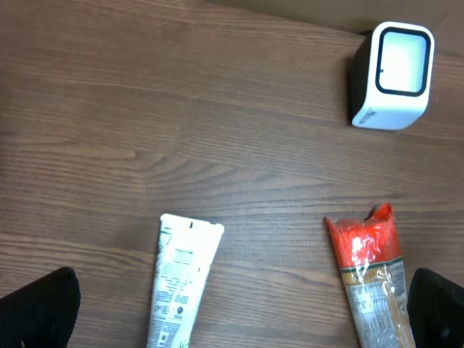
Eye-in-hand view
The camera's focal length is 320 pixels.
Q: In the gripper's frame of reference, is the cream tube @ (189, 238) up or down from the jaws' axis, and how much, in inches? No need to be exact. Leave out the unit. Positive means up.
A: -6
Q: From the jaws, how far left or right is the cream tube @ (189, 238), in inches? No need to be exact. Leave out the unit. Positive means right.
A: -2
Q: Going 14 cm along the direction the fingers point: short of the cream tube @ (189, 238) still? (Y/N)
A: Y
